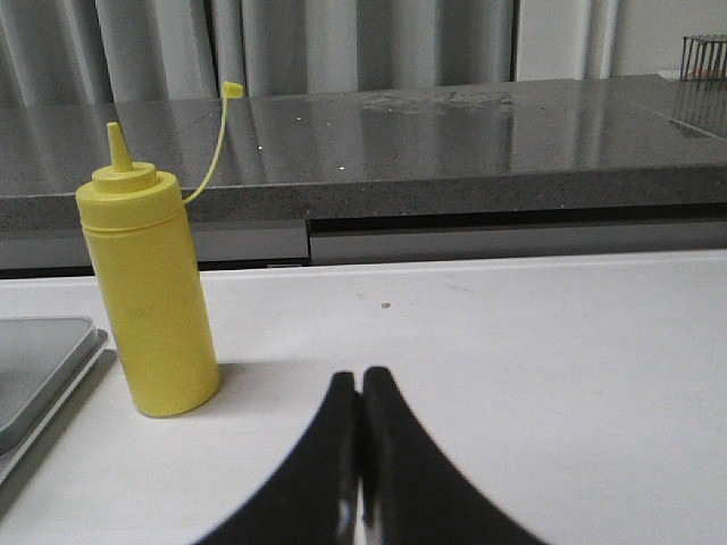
Can you tell me the distance from the gripper's fingers to the bottle at pixel column 134, row 224?

0.263 m

